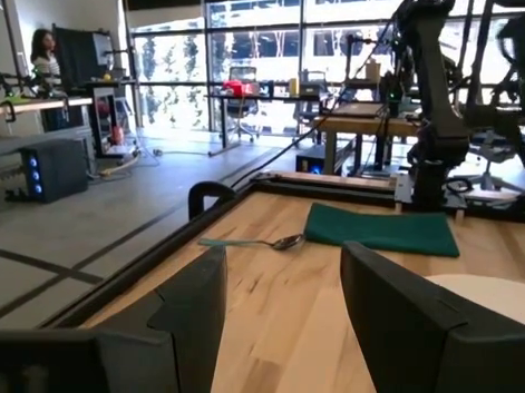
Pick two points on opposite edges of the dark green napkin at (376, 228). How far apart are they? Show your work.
Physical size ≈ 23.1 cm
Endpoints: (305, 223), (452, 235)
Size in pixels = sqrt((452 - 305)^2 + (235 - 223)^2) = 147 px
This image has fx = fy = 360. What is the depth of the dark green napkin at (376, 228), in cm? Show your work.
Depth = focal length * physical size / size in pixels = 360 * 23.1 / 147 = 56.6 cm
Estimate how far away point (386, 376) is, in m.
0.079
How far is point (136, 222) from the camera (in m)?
2.895
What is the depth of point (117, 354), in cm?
3.9
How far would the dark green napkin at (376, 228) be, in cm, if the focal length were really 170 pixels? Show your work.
Depth = focal length * physical size / size in pixels = 170 * 23.1 / 147 = 26.7 cm
